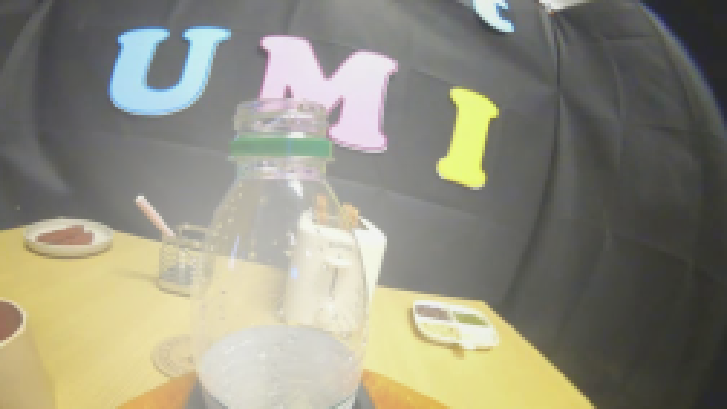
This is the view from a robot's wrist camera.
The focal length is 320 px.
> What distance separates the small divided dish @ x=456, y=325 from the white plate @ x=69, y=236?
756 mm.
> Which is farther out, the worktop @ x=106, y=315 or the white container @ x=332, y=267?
The worktop.
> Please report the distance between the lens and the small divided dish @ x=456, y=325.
493 mm.
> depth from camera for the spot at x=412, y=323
507 mm.
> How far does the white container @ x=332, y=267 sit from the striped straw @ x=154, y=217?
370 mm.
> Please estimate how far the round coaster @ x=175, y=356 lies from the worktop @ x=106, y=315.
128 mm.
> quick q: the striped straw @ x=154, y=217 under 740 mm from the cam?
Yes.
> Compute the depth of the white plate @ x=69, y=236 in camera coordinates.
431 mm.
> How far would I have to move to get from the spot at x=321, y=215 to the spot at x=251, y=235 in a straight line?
22 mm.
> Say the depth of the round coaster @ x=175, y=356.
244 mm.
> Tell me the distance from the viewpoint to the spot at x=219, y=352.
82 mm.
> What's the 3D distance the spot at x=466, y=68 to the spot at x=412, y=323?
755 mm.
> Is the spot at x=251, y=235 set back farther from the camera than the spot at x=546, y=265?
No.
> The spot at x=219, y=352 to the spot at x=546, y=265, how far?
976 mm.
